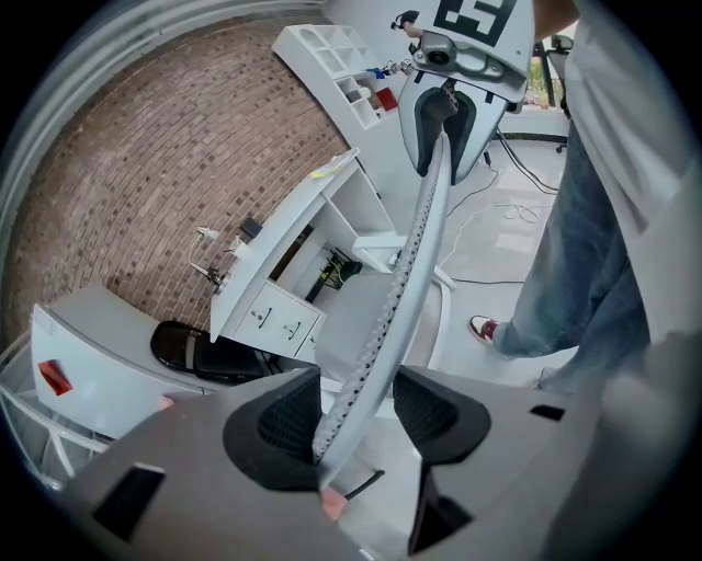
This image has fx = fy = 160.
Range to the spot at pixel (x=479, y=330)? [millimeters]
651 mm.

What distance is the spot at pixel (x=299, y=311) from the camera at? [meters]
0.874 m.

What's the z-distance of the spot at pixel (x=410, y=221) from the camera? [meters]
1.334 m.

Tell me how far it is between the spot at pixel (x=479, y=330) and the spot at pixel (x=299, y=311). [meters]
0.911 m.

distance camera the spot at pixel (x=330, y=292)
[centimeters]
144.0 cm.

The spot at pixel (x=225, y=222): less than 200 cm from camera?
Yes.

